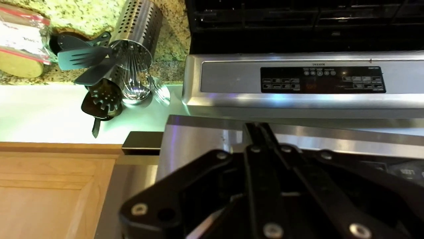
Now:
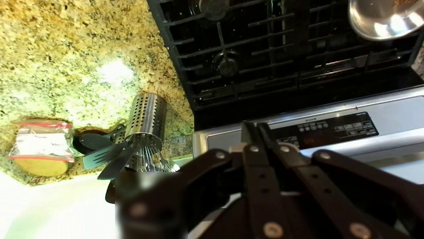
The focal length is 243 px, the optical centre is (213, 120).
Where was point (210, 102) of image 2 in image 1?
[212, 25]
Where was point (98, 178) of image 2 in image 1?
[75, 82]
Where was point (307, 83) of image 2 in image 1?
[325, 24]
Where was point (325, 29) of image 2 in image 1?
out of view
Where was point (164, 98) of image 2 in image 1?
[161, 9]
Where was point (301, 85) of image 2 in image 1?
[317, 26]
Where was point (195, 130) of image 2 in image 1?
[190, 54]
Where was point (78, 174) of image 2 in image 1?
[54, 80]
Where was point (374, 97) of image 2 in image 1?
[392, 53]
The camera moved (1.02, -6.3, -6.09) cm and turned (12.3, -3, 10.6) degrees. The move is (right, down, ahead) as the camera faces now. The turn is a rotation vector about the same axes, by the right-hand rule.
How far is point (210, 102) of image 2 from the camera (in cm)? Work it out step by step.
Same point in image 1: (212, 25)
Lens distortion: small
Corrected for the turn = (212, 25) rotated by (-12.3, 3, -10.6) degrees = (213, 82)
Disparity in y = 82 - 102 = -20 px
Pixels from centre = 82 - 120 = -38 px
Depth = (focal length * move down - pixels from centre * move ahead) / disparity = (243 * (-6.3) - (-38) * (-6.09)) / (-20) = (-1530.9 - 231.42) / (-20) = -1762.32 / (-20) = 88.1 cm
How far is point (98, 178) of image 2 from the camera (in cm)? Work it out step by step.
Same point in image 1: (75, 82)
Lens distortion: small
Corrected for the turn = (75, 82) rotated by (-12.3, 3, -10.6) degrees = (92, 159)
Disparity in y = 159 - 178 = -19 px
Pixels from centre = 159 - 120 = 39 px
Depth = (focal length * move down - pixels from centre * move ahead) / disparity = (243 * (-6.3) - 39 * (-6.09)) / (-19) = (-1530.9 - (-237.51)) / (-19) = -1293.39 / (-19) = 68.1 cm
